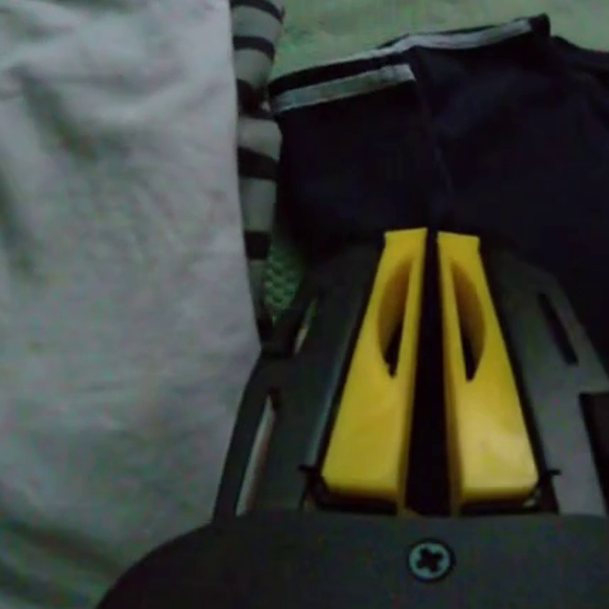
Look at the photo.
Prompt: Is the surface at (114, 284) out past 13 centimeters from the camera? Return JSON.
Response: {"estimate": true}

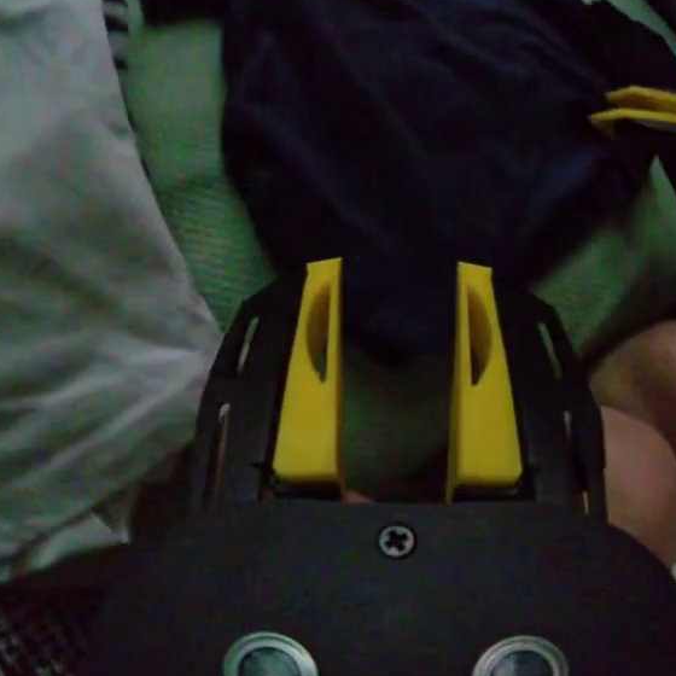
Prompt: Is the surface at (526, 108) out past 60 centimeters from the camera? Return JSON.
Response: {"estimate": false}

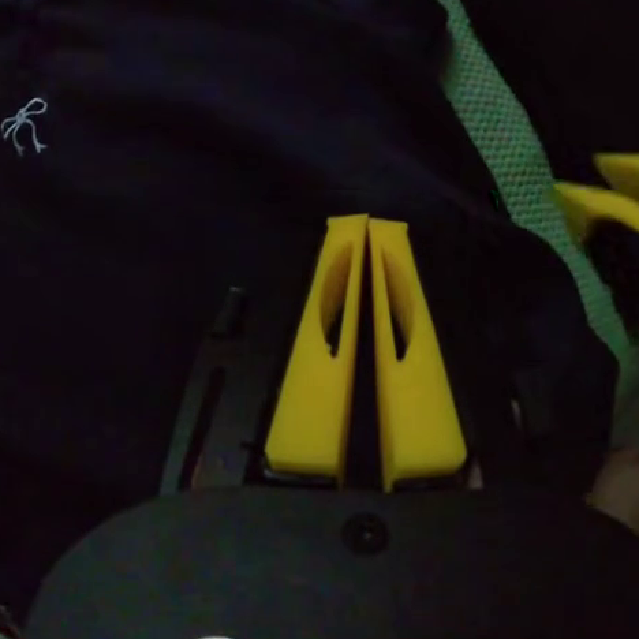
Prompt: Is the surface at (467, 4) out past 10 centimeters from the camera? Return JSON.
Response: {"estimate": true}

